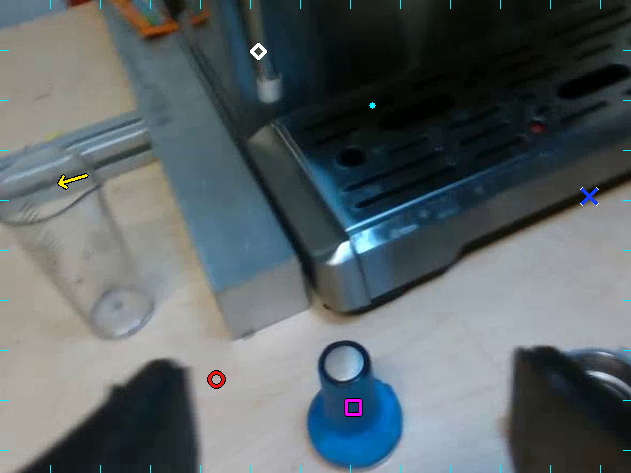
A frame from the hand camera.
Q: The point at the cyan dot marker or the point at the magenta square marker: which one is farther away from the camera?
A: point at the cyan dot marker
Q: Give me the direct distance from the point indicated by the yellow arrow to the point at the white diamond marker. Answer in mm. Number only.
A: 138
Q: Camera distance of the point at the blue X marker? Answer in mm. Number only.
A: 431
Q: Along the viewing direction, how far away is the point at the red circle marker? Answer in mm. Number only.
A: 376
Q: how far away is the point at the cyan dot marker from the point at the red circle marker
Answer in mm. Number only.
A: 205
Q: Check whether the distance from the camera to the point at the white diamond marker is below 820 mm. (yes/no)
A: Yes.
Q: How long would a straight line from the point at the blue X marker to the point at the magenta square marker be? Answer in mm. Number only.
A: 236
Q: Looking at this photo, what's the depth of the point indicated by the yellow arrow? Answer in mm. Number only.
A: 352
